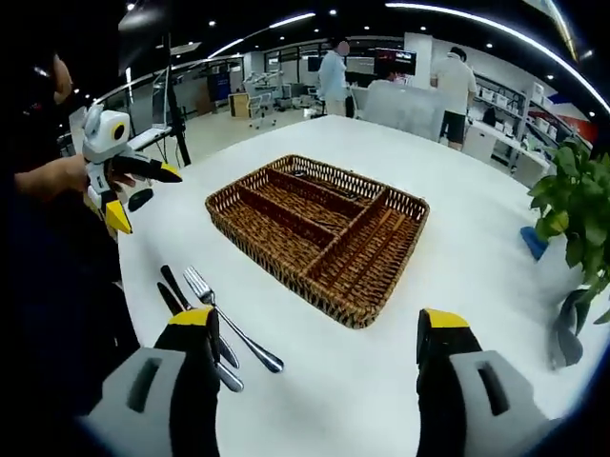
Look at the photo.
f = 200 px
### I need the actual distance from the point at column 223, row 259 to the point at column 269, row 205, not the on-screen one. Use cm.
~12.6cm

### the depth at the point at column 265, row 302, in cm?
~25.4cm

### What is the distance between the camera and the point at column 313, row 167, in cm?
~46.7cm

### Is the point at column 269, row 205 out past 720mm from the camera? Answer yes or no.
No

